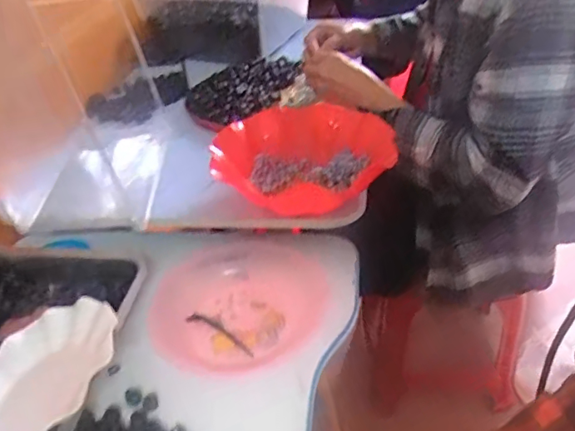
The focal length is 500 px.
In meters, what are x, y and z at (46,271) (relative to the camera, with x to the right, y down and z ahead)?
(-0.300, 0.070, 0.642)

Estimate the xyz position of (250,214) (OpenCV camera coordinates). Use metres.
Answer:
(-0.045, -0.001, 0.619)

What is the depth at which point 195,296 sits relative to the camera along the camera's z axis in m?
0.60

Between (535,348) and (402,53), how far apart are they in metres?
0.73

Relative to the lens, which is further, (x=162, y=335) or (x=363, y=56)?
(x=363, y=56)

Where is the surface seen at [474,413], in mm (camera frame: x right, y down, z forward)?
(423, 448, 1113)

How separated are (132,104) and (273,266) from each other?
457 millimetres

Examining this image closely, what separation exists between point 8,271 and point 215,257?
9.88 inches

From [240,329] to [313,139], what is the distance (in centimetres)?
28.7

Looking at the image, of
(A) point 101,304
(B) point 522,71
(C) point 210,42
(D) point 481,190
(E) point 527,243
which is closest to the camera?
(A) point 101,304

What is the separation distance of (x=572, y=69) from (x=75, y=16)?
85.1cm

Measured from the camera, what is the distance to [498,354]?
1.10 meters

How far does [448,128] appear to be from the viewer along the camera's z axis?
0.68 meters

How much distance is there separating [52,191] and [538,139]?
665mm

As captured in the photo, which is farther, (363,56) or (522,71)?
(363,56)

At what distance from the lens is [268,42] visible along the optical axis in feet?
3.54

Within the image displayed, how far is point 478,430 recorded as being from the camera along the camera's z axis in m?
1.11

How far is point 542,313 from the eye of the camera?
113.3 centimetres

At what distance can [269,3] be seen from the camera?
106.9 centimetres

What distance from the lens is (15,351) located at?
0.54m

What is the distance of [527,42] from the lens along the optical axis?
1.872 feet

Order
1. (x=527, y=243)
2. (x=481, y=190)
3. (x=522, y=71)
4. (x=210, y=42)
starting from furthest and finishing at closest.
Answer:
(x=210, y=42), (x=527, y=243), (x=481, y=190), (x=522, y=71)

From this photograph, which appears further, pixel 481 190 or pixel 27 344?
pixel 481 190
